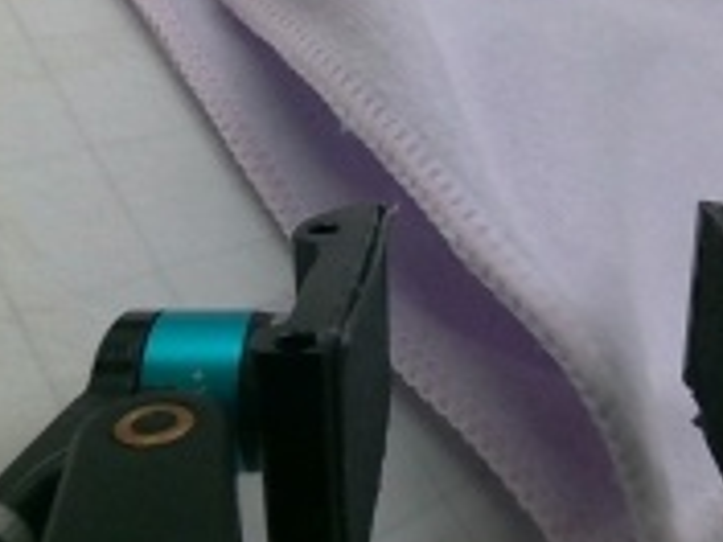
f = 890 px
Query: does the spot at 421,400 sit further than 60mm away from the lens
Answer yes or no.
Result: Yes.
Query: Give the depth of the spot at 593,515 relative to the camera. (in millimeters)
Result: 115mm.
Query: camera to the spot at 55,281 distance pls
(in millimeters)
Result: 127mm.
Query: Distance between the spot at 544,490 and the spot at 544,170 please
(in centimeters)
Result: 7.0cm.
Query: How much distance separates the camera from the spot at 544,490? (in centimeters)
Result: 11.4cm.
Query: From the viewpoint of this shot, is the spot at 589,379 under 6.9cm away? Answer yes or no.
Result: No.
